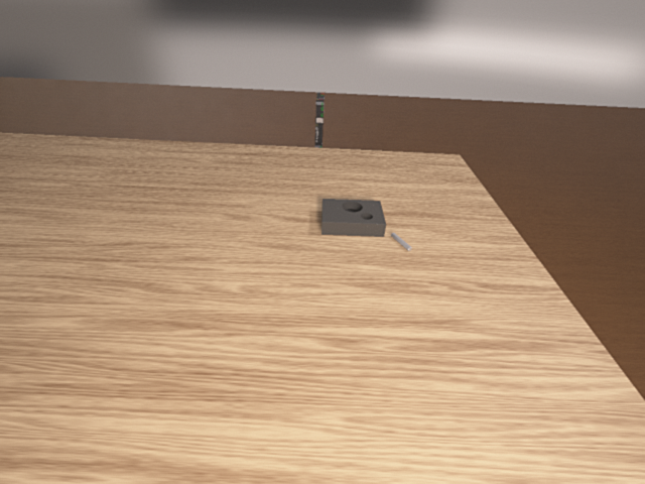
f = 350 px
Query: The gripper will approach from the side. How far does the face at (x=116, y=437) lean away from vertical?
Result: ~90°
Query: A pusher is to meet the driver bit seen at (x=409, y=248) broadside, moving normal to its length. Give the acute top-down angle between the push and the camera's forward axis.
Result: ~61°
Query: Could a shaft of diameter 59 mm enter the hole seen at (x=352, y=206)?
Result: no
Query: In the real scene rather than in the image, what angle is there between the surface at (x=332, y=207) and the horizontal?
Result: ~0°
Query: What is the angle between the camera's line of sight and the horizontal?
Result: ~36°
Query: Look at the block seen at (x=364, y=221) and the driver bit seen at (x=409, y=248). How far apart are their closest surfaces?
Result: ~10 mm
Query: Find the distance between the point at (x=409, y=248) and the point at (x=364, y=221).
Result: ~84 mm
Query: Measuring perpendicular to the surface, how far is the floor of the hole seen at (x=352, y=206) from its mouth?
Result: ~15 mm
